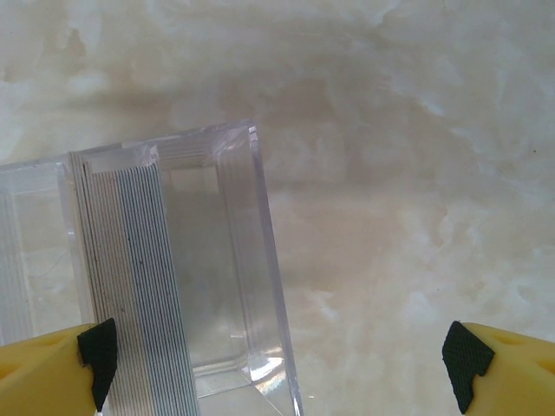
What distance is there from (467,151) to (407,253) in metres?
0.066

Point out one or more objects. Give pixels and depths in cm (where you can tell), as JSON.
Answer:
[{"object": "credit cards", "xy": [129, 277], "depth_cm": 10.2}, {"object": "clear plastic case", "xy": [226, 260]}]

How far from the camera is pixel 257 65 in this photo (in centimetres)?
17.4

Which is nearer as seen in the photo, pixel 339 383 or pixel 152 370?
pixel 152 370

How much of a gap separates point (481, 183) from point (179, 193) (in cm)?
16.1

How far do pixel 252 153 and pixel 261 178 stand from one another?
0.043 feet

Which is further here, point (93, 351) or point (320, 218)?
point (320, 218)

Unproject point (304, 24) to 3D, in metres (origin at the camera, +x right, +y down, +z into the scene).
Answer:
(0.014, -0.098, 0.177)

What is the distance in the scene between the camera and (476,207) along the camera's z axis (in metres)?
0.185

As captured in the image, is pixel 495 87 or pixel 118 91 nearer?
pixel 118 91

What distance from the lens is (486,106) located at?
0.613 ft

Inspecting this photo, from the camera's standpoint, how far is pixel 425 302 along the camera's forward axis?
180 millimetres

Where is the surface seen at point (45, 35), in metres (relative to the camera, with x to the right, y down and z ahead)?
(-0.112, -0.085, 0.163)

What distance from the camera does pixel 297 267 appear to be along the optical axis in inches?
6.83

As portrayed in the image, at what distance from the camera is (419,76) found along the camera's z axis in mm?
183

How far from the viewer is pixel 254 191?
17.2 cm

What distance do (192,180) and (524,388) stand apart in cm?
14.6

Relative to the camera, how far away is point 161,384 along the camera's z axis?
0.103 metres
